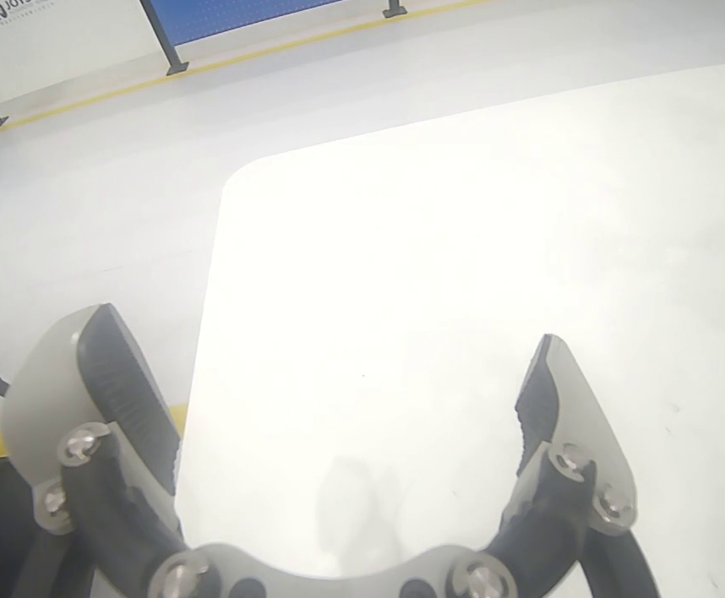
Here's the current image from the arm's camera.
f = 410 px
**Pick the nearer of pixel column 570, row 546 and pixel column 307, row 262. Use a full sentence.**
Looking at pixel column 570, row 546 and pixel column 307, row 262, the camera sits closer to pixel column 570, row 546.

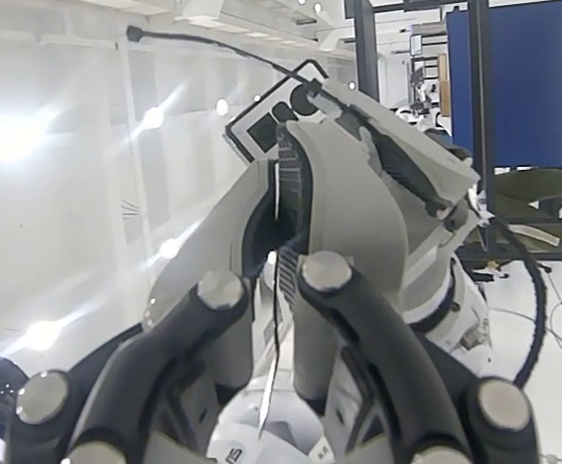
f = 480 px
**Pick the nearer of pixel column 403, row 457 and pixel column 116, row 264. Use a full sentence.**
Looking at pixel column 403, row 457 and pixel column 116, row 264, the camera sits closer to pixel column 403, row 457.

